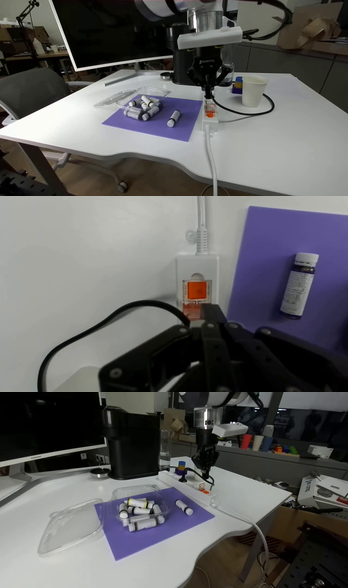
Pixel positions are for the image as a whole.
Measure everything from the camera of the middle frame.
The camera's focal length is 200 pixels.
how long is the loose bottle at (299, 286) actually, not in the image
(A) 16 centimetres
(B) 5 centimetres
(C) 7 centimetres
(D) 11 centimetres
C
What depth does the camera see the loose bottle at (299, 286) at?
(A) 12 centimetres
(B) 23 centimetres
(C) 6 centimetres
B
